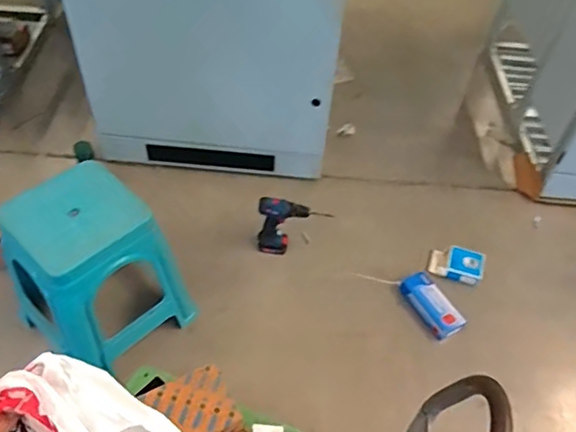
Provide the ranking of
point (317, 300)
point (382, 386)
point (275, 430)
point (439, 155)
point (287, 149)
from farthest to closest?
point (439, 155) → point (287, 149) → point (317, 300) → point (382, 386) → point (275, 430)

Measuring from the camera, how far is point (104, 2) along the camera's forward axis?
151.7cm

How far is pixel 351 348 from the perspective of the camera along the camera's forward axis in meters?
1.54

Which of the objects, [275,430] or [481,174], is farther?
[481,174]

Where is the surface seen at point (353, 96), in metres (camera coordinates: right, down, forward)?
(0.261, -0.481, 2.158)

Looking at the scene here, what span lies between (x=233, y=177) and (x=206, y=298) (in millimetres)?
474

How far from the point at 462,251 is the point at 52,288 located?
46.96 inches

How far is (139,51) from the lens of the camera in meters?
1.62

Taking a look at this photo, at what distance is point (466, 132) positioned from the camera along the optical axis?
2.11 metres

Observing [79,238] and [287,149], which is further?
[287,149]

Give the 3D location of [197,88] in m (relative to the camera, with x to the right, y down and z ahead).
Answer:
(-0.290, -0.406, 1.714)

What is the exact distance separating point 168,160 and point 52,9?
1010 millimetres

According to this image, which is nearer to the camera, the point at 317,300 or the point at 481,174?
the point at 317,300

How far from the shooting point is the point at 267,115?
174.6cm

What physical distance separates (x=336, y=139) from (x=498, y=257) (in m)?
0.72

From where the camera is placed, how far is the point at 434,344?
1528 mm

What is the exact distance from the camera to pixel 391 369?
149.0 cm

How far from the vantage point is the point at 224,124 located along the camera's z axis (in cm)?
178.4

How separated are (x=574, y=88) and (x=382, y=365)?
4.047ft

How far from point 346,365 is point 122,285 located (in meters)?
0.67

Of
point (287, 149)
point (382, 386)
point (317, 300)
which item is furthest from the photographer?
point (287, 149)

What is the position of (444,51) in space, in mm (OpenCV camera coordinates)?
(707, -745, 2435)

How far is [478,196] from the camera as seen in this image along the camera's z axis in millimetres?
1916
